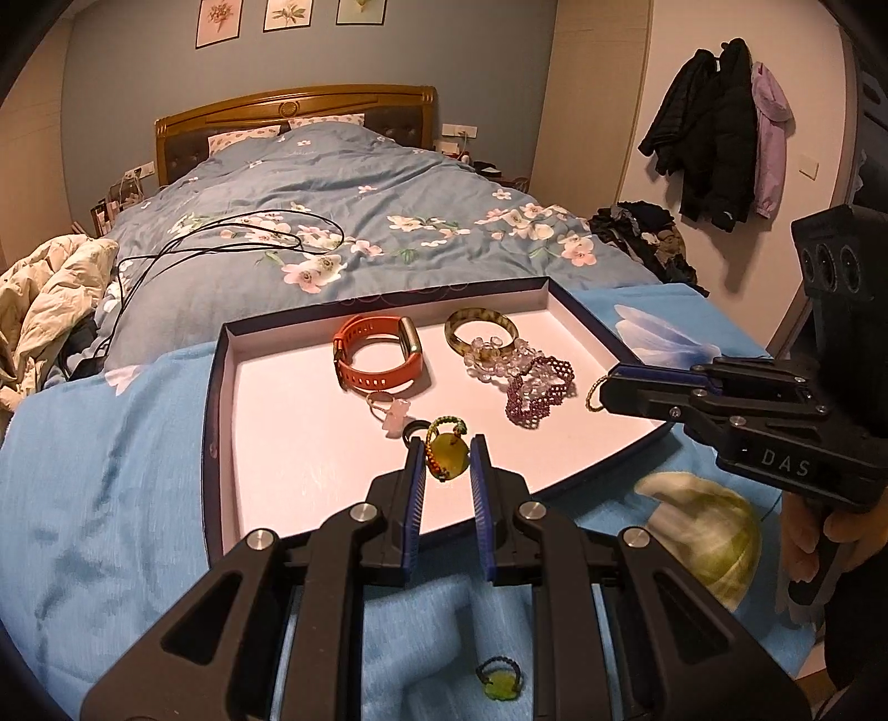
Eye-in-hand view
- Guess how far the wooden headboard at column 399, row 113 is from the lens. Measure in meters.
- The wooden headboard at column 399, row 113 sits about 1.704 m away.
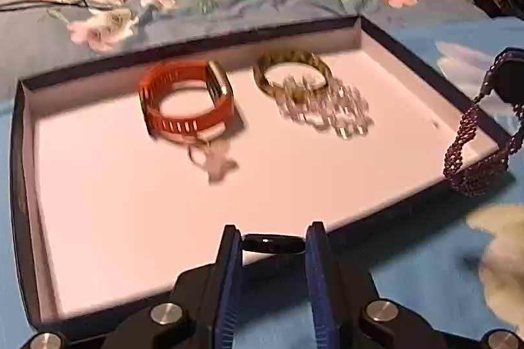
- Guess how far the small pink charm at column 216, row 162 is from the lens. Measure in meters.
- The small pink charm at column 216, row 162 sits about 0.235 m away.
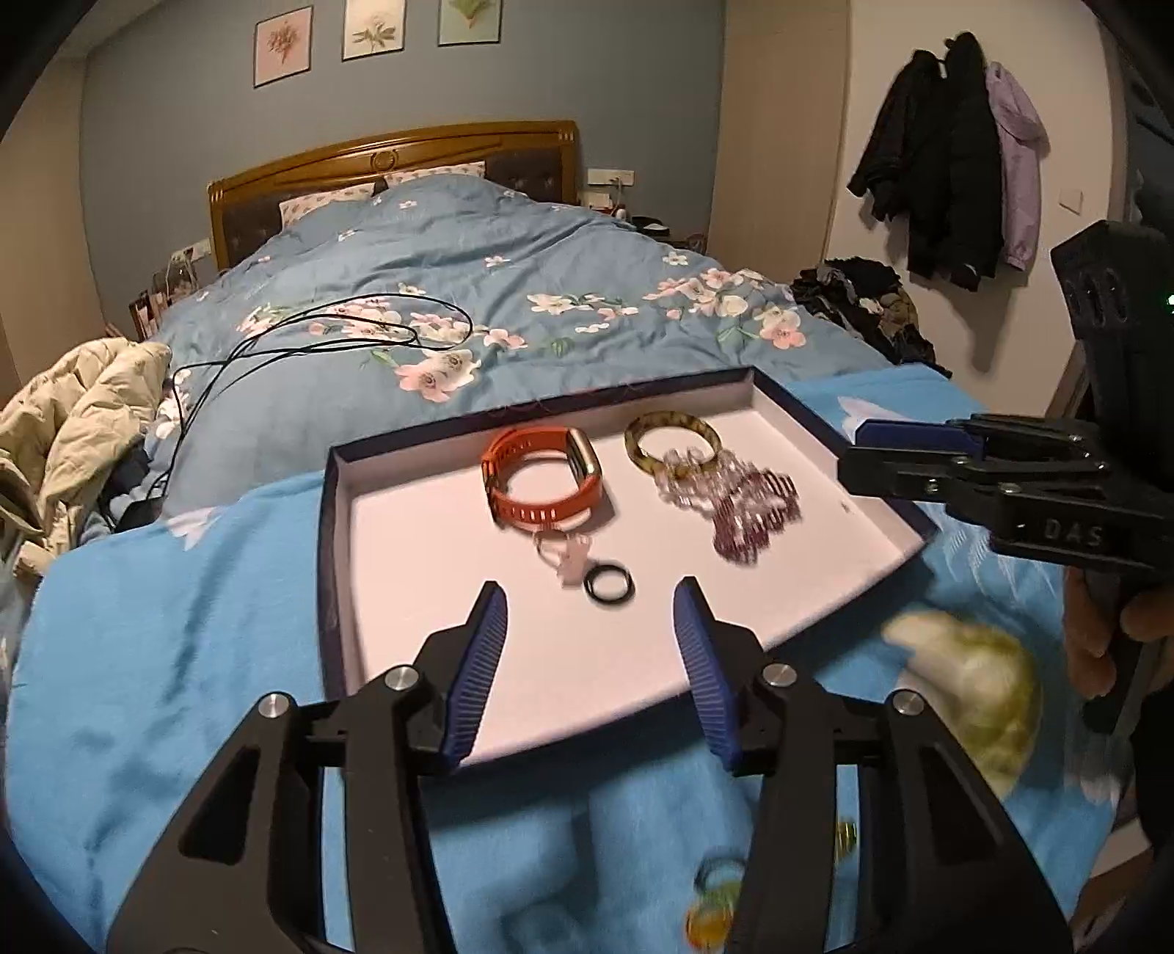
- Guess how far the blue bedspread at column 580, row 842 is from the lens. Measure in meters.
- The blue bedspread at column 580, row 842 sits about 0.118 m away.
